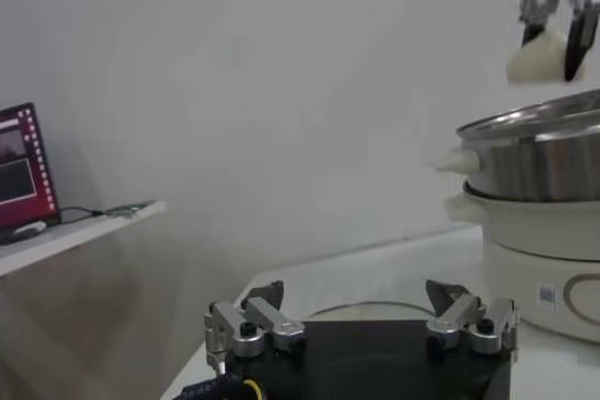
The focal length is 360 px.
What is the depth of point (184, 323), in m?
0.883
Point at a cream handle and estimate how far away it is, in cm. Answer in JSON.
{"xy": [460, 161], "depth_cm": 39.4}
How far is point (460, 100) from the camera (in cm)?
68.4
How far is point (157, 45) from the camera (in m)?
0.729
